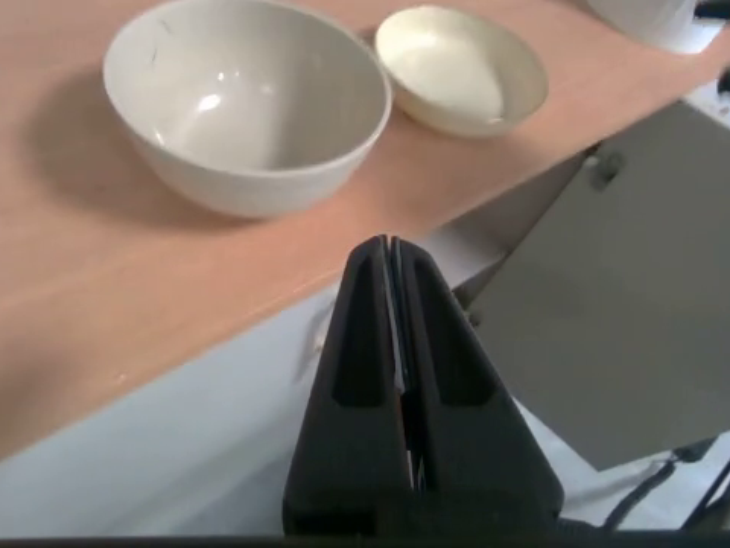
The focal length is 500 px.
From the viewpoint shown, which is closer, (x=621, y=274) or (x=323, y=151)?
(x=323, y=151)

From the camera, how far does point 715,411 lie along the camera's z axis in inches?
28.36

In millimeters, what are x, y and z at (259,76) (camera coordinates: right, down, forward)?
(-71, -131, 331)

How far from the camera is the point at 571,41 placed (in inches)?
20.25

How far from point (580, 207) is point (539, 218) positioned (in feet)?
0.231

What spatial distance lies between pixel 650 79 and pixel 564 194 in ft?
0.656

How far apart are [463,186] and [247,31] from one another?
17.9 cm

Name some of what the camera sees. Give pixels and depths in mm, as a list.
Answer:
- open door (659, 289): 686 mm
- bowl (248, 99): 325 mm

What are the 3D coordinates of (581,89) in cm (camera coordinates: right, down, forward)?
(20.5, -17.5, 47.6)

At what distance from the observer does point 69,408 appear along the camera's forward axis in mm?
221

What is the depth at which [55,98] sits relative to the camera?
11.24 inches

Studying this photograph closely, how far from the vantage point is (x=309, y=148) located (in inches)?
12.63

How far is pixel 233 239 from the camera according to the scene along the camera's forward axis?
283 millimetres

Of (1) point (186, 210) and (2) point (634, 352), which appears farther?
(2) point (634, 352)

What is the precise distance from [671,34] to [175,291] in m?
0.611

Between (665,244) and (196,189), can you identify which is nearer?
(196,189)

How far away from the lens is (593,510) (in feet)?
3.368

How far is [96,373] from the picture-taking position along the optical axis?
0.230 meters
